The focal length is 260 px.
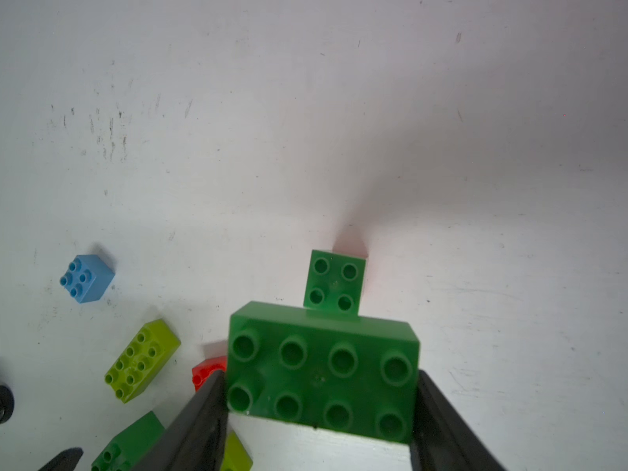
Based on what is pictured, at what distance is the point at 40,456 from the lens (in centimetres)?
28.4

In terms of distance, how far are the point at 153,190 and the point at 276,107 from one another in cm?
14.8

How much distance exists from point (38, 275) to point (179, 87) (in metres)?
0.248

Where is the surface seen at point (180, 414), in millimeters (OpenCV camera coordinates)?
(-37, 46, 74)

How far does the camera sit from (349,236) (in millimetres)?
227

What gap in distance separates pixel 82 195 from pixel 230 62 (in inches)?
8.15

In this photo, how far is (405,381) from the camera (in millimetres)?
76

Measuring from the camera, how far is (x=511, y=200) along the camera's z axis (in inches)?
7.97

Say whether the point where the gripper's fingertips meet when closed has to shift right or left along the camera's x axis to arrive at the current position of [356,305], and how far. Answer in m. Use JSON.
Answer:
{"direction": "right", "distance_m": 0.022}

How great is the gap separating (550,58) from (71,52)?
1.562ft

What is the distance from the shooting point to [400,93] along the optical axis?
0.224m

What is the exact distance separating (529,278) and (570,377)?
71 millimetres

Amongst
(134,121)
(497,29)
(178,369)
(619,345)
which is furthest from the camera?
(134,121)

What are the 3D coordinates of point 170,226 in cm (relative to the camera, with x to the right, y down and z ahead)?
(-14.2, -0.8, 26.5)

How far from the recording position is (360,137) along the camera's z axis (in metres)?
0.229

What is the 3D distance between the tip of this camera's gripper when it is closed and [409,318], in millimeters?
141

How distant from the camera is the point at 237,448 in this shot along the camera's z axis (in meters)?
0.231

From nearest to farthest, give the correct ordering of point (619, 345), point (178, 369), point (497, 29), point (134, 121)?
point (619, 345) < point (497, 29) < point (178, 369) < point (134, 121)

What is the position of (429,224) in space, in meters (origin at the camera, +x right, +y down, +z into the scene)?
(0.095, -0.008, 0.214)

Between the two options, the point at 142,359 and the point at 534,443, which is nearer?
the point at 534,443

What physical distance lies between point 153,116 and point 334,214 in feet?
0.701

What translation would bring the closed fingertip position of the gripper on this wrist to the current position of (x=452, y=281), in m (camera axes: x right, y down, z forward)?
(0.108, -0.016, 0.113)

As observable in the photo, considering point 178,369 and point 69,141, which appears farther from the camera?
point 69,141

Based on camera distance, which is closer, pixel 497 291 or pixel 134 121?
pixel 497 291

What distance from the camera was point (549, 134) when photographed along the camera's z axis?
0.199 metres

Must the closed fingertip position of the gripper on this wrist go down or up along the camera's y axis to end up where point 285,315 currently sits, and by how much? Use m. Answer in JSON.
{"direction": "up", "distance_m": 0.025}

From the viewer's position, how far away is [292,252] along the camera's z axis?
0.778 ft
